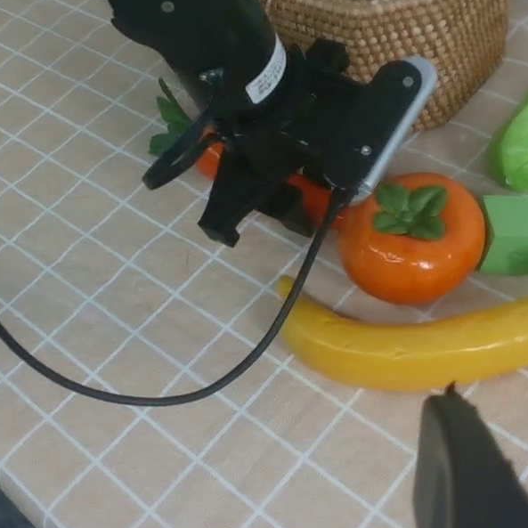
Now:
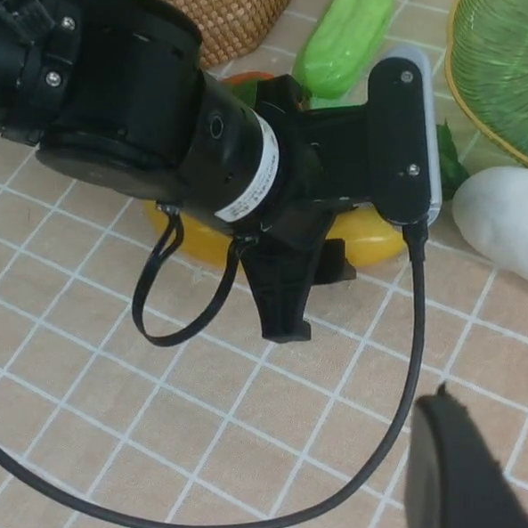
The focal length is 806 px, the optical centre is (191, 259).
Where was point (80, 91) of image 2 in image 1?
moved
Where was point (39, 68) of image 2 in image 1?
moved
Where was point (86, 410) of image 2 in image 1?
[222, 471]
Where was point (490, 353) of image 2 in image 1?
out of view
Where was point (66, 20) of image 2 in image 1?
moved
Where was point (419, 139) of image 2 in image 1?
moved
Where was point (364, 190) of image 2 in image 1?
moved
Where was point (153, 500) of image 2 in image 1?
out of view
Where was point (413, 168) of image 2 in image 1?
moved
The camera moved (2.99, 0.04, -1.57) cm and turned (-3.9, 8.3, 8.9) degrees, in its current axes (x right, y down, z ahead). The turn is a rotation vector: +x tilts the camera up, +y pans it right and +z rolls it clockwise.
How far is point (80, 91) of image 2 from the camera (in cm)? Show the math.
Match in image 1: it moved, so can't triangulate
Estimated depth: about 28.6 cm
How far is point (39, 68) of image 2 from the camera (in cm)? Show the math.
Match in image 1: it moved, so can't triangulate
Estimated depth: about 27.9 cm
